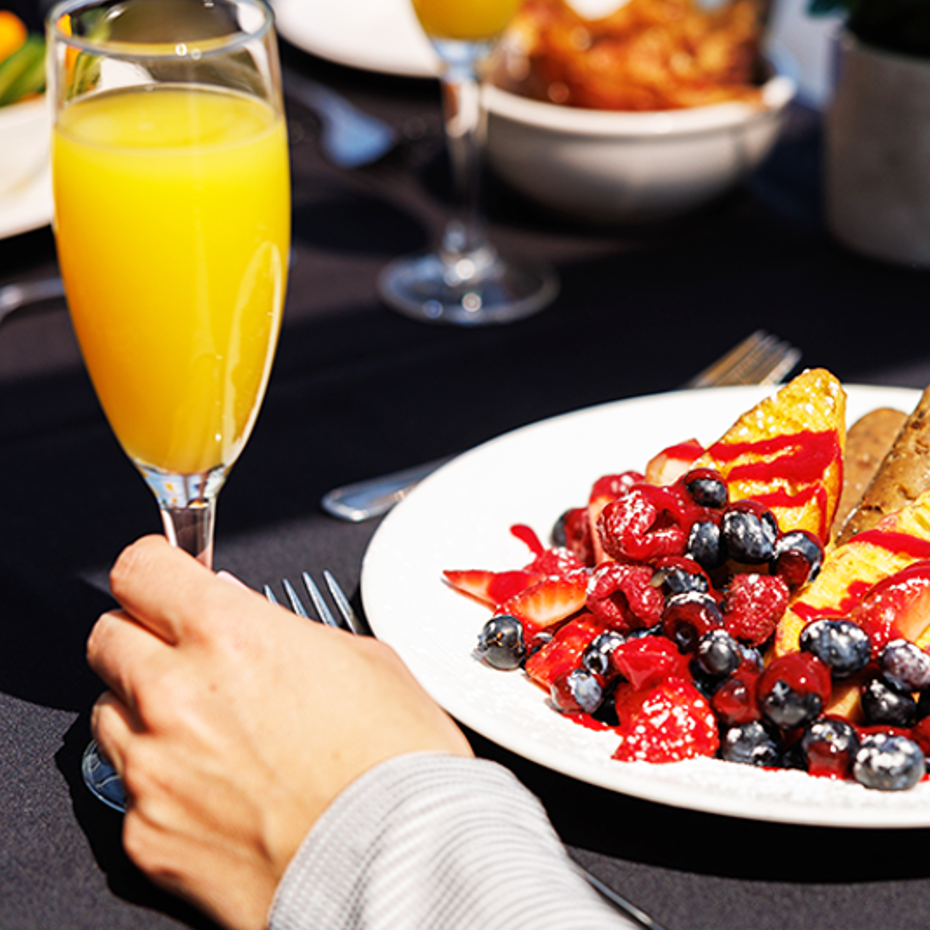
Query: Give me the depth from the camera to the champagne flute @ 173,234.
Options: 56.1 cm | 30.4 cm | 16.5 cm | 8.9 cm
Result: 56.1 cm
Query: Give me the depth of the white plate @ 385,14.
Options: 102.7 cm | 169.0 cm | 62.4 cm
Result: 102.7 cm
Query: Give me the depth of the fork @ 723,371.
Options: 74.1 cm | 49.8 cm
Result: 74.1 cm
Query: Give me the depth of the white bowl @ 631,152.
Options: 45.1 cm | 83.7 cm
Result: 83.7 cm
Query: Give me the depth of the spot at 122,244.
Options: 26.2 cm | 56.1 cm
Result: 56.1 cm
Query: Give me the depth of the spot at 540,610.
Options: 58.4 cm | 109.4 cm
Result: 58.4 cm
